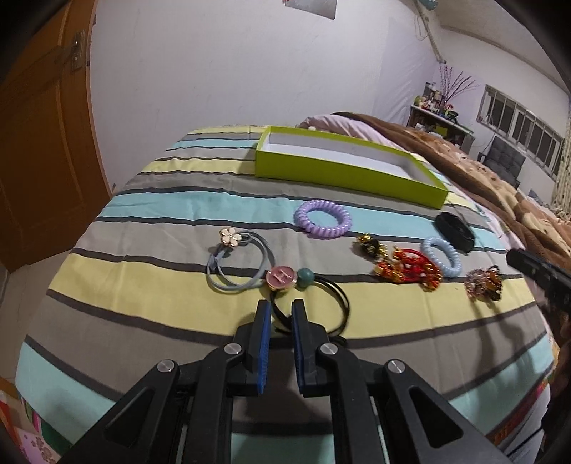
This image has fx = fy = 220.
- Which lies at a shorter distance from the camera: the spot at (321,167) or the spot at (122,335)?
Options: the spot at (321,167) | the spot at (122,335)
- the spot at (122,335)
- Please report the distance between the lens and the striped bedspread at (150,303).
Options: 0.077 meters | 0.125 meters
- 0.125 meters
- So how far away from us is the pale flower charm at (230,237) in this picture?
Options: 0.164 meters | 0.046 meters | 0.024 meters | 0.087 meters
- 0.164 meters
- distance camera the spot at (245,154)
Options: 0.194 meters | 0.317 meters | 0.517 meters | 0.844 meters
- 0.317 meters
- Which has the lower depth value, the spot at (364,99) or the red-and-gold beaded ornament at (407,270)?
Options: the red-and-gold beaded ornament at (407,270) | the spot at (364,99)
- the red-and-gold beaded ornament at (407,270)
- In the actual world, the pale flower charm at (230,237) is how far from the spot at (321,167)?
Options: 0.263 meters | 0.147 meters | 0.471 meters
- 0.147 meters
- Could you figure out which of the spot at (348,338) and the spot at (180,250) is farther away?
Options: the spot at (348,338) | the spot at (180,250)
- the spot at (180,250)
